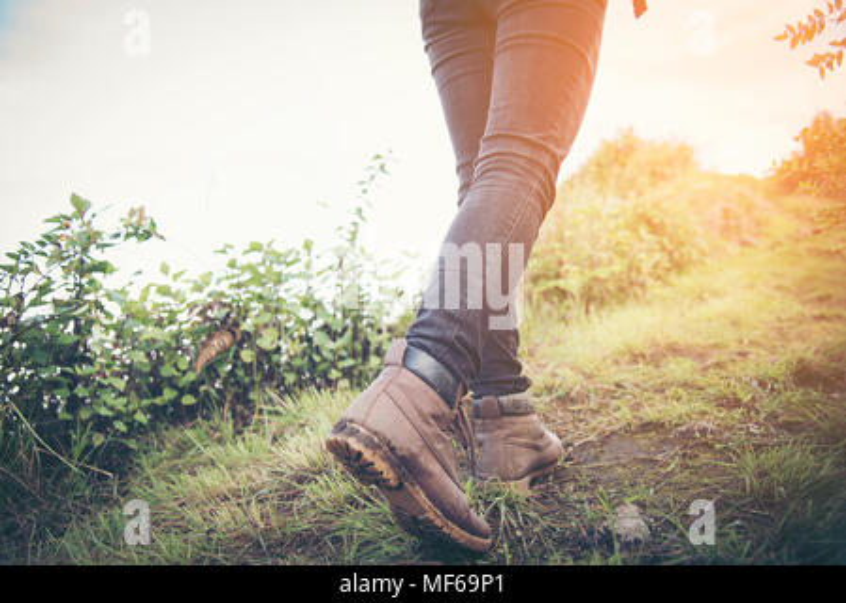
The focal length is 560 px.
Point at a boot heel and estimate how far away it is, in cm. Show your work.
Position in the image: (364, 456)
Endpoints: (332, 432), (398, 488)
Size in the image = √((398 − 332)² + (488 − 432)²) = 87 px
Actual size ≈ 9.9 cm
Depth = focal length × actual size ÷ size in the image = 560 × 9.9 ÷ 87 = 63.7 cm
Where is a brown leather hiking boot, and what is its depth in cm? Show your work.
Position in the image: (411, 447)
Endpoints: (385, 358), (451, 541)
Size in the image = √((451 − 385)² + (541 − 358)²) = 195 px
Actual size ≈ 23.3 cm
Depth = focal length × actual size ÷ size in the image = 560 × 23.3 ÷ 195 = 66.9 cm
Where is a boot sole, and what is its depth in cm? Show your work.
Position in the image: (398, 488)
Endpoints: (334, 432), (485, 551)
Size in the image = √((485 − 334)² + (551 − 432)²) = 192 px
Actual size ≈ 22.3 cm
Depth = focal length × actual size ÷ size in the image = 560 × 22.3 ÷ 192 = 65.0 cm
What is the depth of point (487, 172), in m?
0.77
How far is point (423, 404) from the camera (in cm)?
67.9
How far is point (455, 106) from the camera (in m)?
0.97
